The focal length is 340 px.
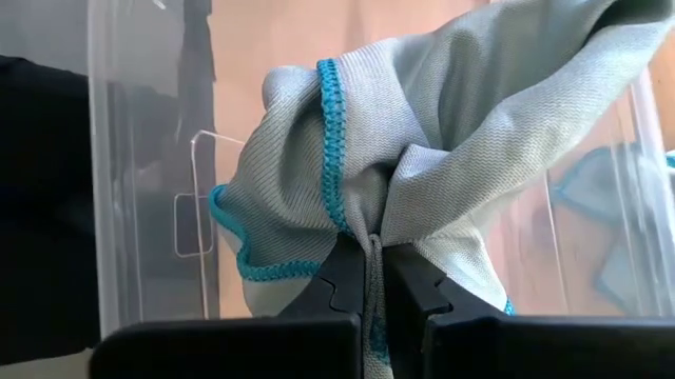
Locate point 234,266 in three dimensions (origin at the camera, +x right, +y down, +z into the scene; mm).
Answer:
(-84, 59, 265)

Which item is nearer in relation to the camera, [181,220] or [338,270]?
[338,270]

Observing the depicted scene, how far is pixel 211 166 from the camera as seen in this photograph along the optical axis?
0.893 feet

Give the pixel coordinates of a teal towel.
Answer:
[443,138]

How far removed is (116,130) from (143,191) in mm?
58

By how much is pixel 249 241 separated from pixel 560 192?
233mm

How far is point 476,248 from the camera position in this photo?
4.16 inches

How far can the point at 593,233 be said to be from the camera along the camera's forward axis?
244mm

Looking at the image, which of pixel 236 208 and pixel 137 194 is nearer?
pixel 236 208

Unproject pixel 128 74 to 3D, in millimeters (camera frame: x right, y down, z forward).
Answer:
(-181, -98, 285)

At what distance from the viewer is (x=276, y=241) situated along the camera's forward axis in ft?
0.36

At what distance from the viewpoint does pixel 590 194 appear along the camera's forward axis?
245mm

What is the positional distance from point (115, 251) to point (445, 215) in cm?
28.2

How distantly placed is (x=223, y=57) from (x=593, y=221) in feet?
1.01

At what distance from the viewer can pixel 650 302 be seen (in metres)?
0.22

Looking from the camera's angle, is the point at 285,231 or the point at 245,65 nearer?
the point at 285,231

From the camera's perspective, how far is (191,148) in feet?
0.90

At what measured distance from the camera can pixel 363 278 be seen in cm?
7.5
